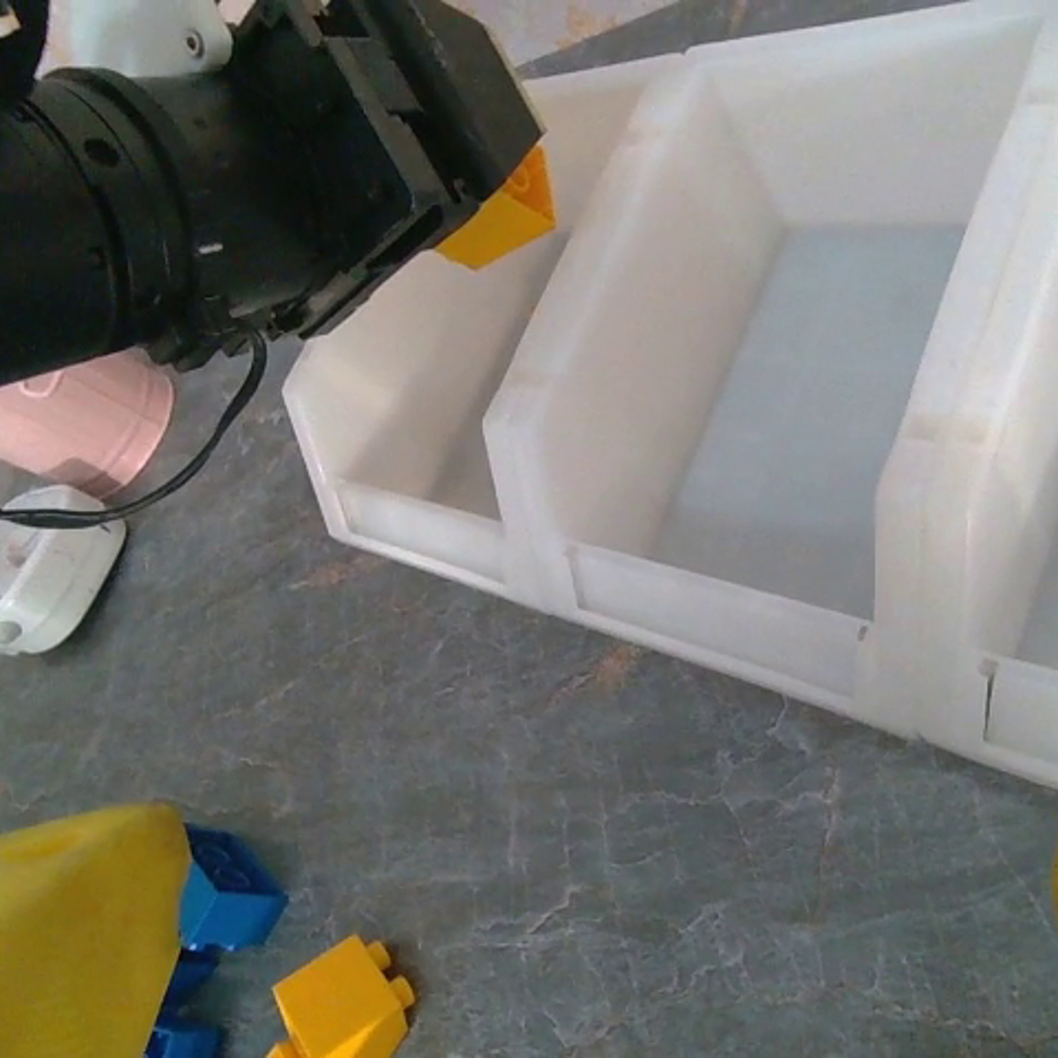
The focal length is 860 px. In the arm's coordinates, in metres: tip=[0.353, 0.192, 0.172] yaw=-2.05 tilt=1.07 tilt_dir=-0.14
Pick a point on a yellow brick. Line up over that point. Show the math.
Yellow brick: pixel (342, 1003)
Where the gripper would land: (952, 935)
Offset right in the image: about -0.180 m
Offset up in the image: about -0.014 m
Image right, in the arm's axes = (cos(yaw), sin(yaw)) = (cos(-2.05), sin(-2.05)) = (-0.461, -0.887)
Image up, in the arm's axes = (-sin(yaw), cos(yaw)) = (0.887, -0.461)
Move = offset right * image right + offset up * image up = -0.180 * (-0.461, -0.887) + (-0.014) * (0.887, -0.461) = (0.071, 0.166) m
Target = tip + move = (0.353, 0.192) + (0.071, 0.166) = (0.424, 0.358) m
Distance to move = sqrt(0.071^2 + 0.166^2) = 0.181 m
Lined up before moving (within 0.02 m)? 0.181 >= 0.02, so no
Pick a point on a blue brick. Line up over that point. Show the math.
Blue brick: pixel (225, 904)
Where the gripper would land: (952, 935)
Offset right in the image: about -0.240 m
Offset up in the image: about 0.017 m
Image right, in the arm's axes = (cos(yaw), sin(yaw)) = (cos(-2.05), sin(-2.05)) = (-0.461, -0.887)
Image up, in the arm's axes = (-sin(yaw), cos(yaw)) = (0.887, -0.461)
Move = offset right * image right + offset up * image up = -0.240 * (-0.461, -0.887) + 0.017 * (0.887, -0.461) = (0.126, 0.205) m
Target = tip + move = (0.353, 0.192) + (0.126, 0.205) = (0.479, 0.397) m
Distance to move = sqrt(0.126^2 + 0.205^2) = 0.241 m
Lined up before moving (within 0.02 m)? 0.241 >= 0.02, so no
